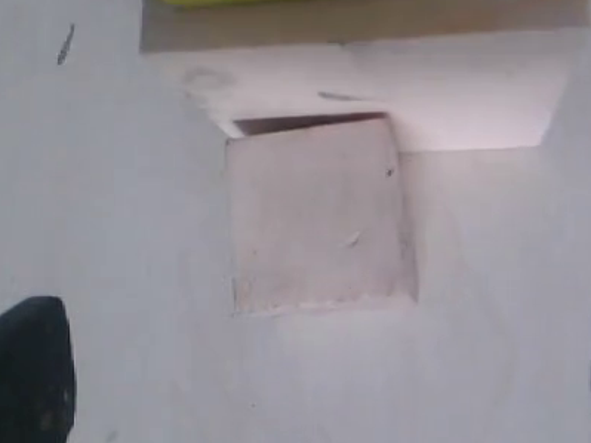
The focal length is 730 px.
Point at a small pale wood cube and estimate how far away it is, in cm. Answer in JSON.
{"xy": [319, 208], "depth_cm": 16.4}
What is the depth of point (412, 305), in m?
0.193
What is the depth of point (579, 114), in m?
0.199
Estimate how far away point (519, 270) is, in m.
0.190
